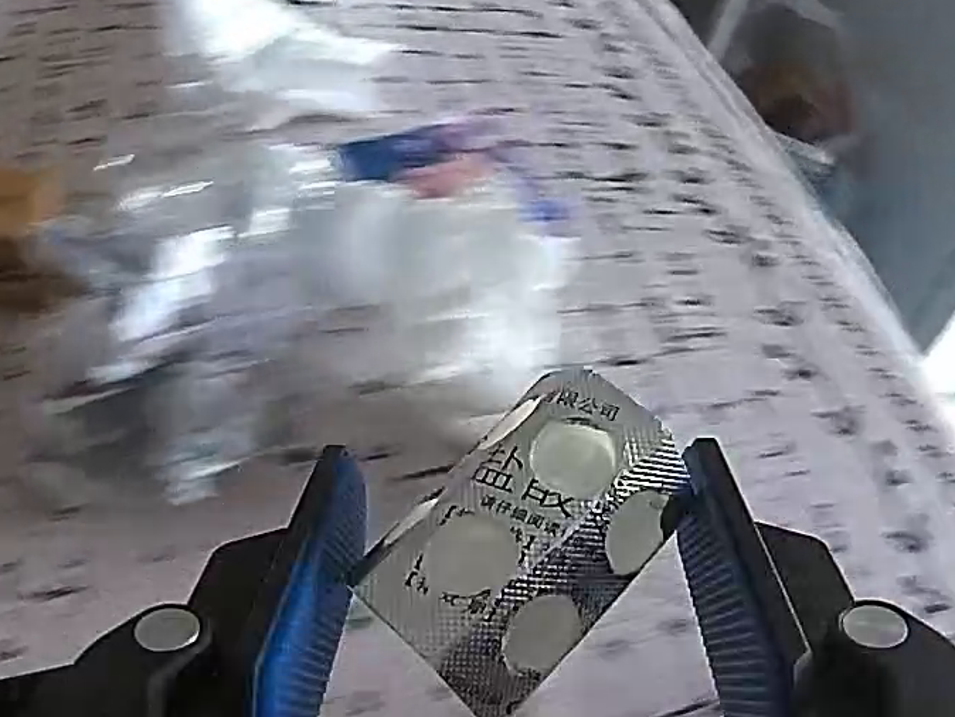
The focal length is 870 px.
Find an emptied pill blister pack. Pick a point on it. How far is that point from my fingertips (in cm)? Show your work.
Where the fingertips would meet: pixel (512, 474), depth ≈ 13.1 cm
Emptied pill blister pack: pixel (543, 524), depth ≈ 9.8 cm
Forward = object depth - fingertip depth = 9.8 - 13.1 = -3.3 cm
Right of the fingertips ≈ 0.4 cm
Down from the fingertips ≈ -0.2 cm
Straight-line distance = sqrt(forward^2 + right^2 + down^2) = sqrt((-3.3)^2 + 0.4^2 + (-0.2)^2) = 3.3 cm
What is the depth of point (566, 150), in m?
0.344
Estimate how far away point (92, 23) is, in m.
0.336
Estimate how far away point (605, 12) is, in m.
0.452
